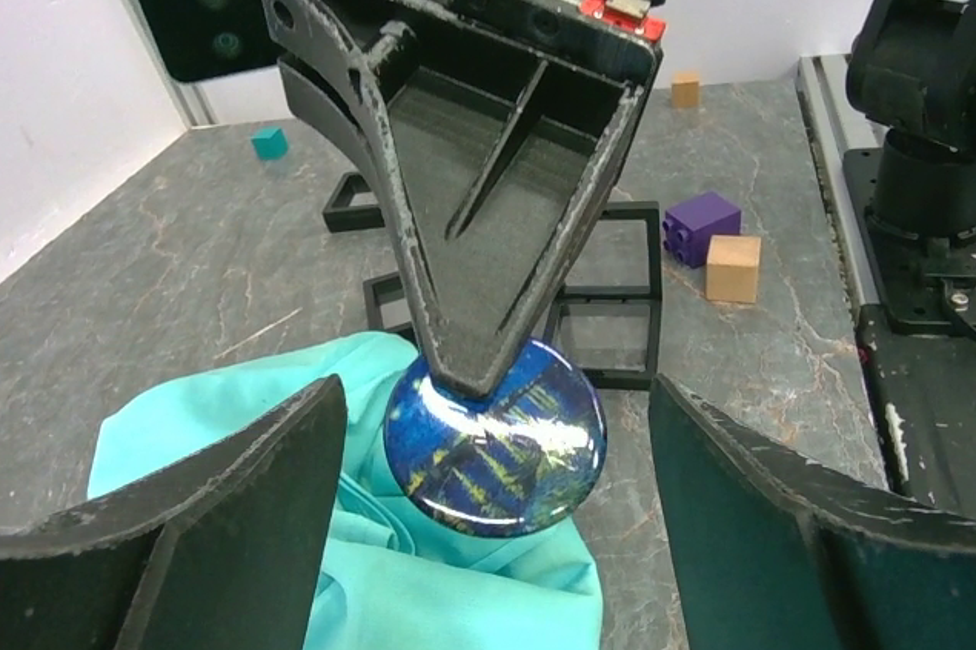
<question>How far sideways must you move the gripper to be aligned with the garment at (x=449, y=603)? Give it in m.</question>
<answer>0.019 m to the left</answer>
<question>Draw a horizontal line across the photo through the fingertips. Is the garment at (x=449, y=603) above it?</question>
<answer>no</answer>
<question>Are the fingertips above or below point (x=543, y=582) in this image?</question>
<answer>above</answer>
